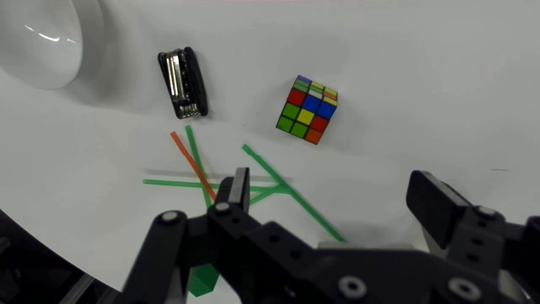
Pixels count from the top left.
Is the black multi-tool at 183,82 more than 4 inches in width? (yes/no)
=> no
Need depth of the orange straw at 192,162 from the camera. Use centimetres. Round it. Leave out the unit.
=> 44
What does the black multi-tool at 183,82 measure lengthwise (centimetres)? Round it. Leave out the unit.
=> 9
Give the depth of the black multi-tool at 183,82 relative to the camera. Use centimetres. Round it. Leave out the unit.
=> 37
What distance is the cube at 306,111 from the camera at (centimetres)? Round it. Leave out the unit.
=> 32
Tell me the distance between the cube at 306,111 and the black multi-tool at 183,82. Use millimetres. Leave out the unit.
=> 162
